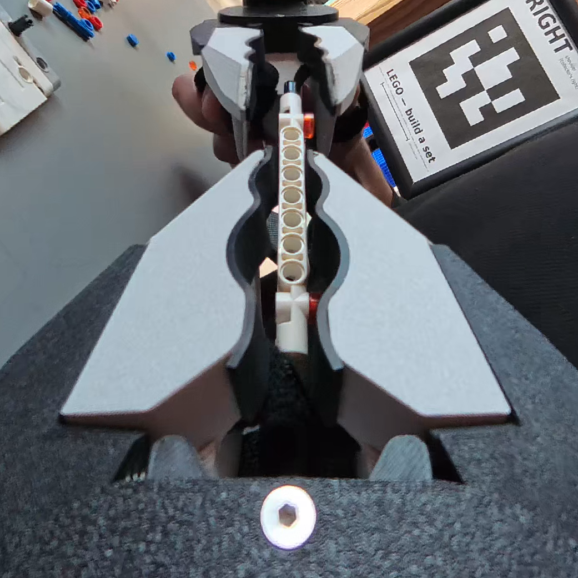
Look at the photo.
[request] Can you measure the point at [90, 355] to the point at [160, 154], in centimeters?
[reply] ~20.8 cm
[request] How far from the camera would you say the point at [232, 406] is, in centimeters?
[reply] ~7.5 cm
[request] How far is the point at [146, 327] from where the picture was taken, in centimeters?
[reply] ~8.0 cm
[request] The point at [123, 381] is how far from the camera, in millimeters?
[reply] ~72 mm
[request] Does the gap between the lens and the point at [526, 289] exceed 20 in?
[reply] no
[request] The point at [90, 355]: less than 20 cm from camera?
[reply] yes
